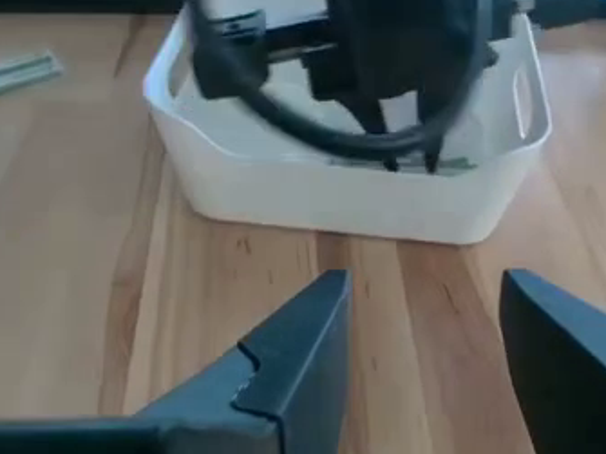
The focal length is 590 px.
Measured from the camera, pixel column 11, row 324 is 11.7 in away.
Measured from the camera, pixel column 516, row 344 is 3.7 in away.
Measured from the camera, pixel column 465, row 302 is 11.8 in away.
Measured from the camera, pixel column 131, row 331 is 11.6 in away.
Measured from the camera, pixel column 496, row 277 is 12.2 in away.
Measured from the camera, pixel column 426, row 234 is 12.4 in away.
